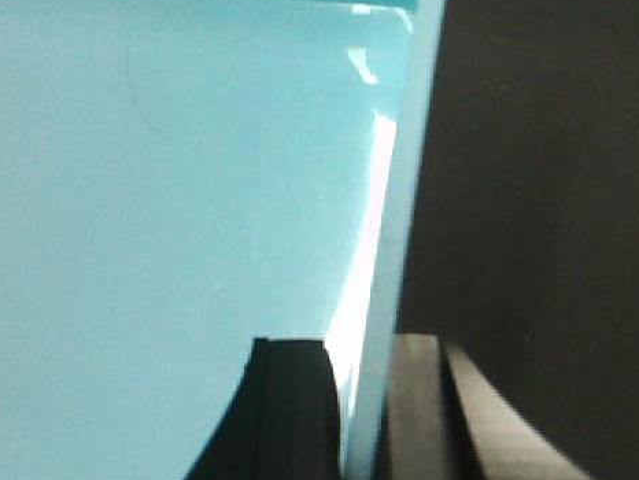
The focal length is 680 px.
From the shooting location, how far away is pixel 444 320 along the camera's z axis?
52.0 centimetres

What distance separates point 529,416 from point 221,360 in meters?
0.316

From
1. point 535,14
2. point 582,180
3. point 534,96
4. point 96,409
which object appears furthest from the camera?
point 535,14

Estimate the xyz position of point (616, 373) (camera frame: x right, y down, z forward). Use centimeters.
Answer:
(20.9, 9.4, 47.8)

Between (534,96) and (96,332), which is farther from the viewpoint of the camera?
(534,96)

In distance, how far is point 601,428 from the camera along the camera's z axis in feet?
1.496

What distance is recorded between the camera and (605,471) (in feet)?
1.436

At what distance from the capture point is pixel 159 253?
215 millimetres

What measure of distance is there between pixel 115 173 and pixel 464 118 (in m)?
0.477

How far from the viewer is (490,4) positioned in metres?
0.742

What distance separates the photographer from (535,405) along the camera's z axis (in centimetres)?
47.1

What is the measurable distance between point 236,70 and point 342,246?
7.0cm

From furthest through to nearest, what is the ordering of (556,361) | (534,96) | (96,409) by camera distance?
1. (534,96)
2. (556,361)
3. (96,409)

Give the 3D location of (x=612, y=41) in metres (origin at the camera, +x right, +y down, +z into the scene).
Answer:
(0.302, -0.205, 0.681)

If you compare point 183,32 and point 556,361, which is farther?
point 556,361

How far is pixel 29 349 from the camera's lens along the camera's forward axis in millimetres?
214

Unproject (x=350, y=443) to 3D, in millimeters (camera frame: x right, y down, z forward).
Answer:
(4, 27, 93)

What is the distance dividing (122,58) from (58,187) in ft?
0.156

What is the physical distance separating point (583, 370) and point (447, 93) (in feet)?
1.004

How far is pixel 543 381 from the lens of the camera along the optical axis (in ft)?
1.577

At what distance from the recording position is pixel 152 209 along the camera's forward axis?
8.64 inches

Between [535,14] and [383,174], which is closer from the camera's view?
[383,174]

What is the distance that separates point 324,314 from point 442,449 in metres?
0.112
